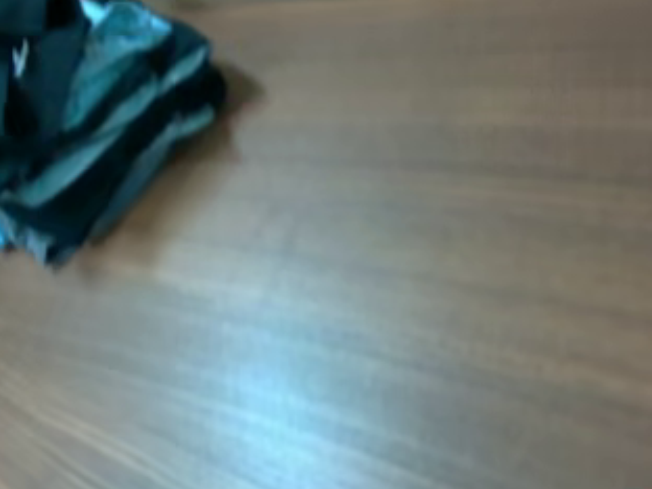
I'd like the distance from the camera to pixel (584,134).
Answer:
20.1 inches
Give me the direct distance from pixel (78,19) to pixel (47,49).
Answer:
1.6 inches
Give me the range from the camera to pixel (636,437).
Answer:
14.7 inches
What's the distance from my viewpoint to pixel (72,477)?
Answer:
20.1 inches
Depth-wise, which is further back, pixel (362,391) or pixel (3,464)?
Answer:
pixel (3,464)
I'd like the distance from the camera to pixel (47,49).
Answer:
24.3 inches
